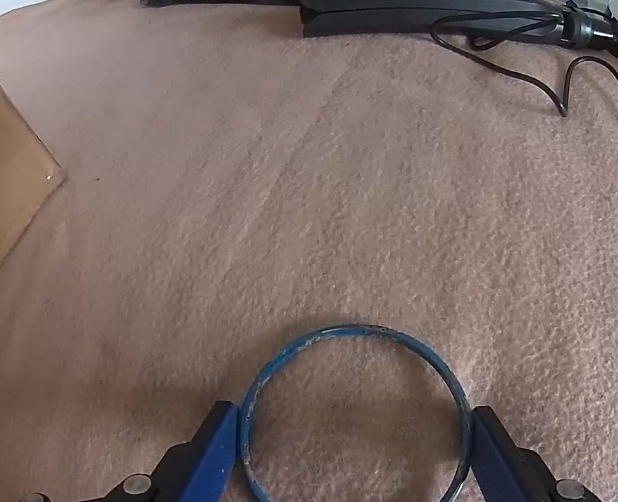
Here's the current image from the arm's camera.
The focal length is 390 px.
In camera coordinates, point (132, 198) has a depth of 6.3 in.
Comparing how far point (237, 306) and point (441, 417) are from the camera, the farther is point (237, 306).
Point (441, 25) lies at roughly 7.5 in from the camera.
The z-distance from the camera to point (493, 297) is 4.8 in.
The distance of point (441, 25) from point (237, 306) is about 7.4 in.
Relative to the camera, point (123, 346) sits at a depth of 5.0 in.
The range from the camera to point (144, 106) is 7.5 in.
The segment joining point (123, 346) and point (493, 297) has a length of 5.1 in.
